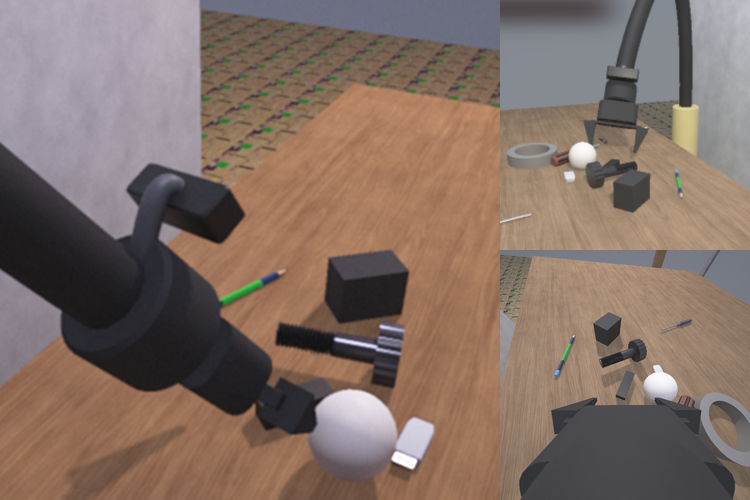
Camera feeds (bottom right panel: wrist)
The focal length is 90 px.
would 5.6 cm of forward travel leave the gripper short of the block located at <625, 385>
No.

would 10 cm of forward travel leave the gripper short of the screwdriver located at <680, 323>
Yes.

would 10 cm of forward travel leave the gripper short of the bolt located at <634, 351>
No.

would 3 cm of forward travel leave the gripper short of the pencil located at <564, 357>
Yes.

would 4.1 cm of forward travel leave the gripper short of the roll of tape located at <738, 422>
No.

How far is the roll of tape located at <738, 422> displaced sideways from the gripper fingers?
Right by 21.3 cm.

